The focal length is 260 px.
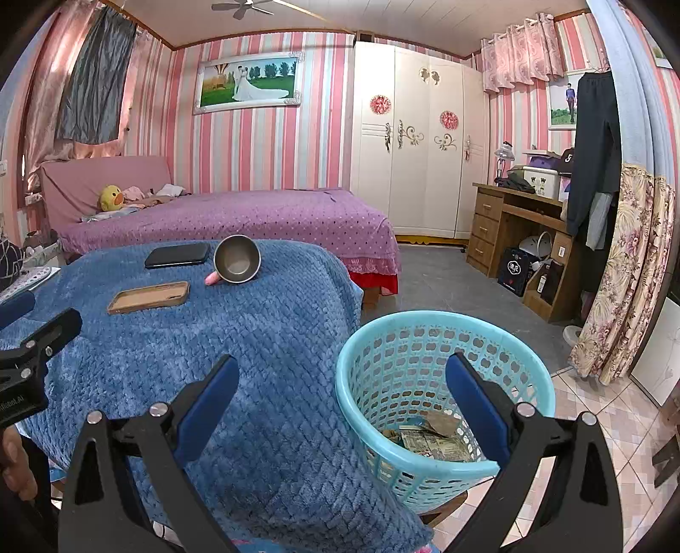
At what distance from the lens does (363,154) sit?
90.07 inches

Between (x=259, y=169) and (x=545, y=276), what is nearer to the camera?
(x=545, y=276)

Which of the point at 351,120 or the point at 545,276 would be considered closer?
the point at 545,276

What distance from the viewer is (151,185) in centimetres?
219.1

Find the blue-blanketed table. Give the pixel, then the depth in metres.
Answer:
(264, 340), 0.279 metres

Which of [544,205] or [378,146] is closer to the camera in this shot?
[544,205]

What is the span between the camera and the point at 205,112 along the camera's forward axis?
2378 mm

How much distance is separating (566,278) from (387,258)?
113.2cm

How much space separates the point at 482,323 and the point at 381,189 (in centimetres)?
231.8

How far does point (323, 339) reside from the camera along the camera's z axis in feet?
0.984

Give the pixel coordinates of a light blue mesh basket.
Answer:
[383, 340]

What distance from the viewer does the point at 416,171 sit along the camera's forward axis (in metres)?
2.402

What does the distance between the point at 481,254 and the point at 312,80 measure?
2.647 metres

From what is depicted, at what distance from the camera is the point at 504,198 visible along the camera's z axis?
1.656m

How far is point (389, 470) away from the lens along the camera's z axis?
186 millimetres

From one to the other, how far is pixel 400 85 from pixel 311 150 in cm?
126.4

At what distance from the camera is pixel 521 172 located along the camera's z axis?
171.8 cm

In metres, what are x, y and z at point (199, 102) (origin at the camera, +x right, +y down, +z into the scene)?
(-1.727, -2.157, 2.301)

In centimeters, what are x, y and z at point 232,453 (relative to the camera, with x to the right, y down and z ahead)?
(-8.3, 13.2, 15.5)
